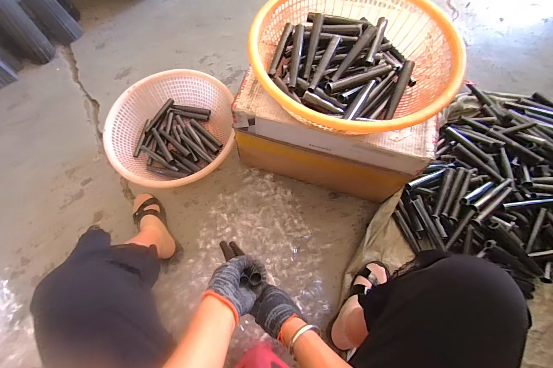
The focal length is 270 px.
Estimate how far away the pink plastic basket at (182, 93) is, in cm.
86.5
